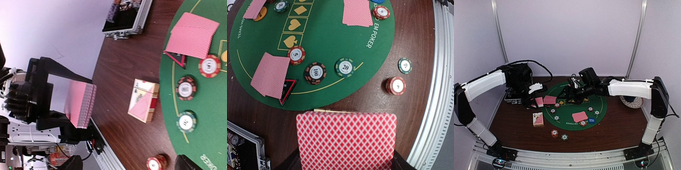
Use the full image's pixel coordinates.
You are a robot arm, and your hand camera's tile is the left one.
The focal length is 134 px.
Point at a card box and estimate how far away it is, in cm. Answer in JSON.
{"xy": [144, 100], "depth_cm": 29.7}
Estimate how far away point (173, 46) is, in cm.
24.5
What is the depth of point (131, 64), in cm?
37.9
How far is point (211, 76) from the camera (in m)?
0.19
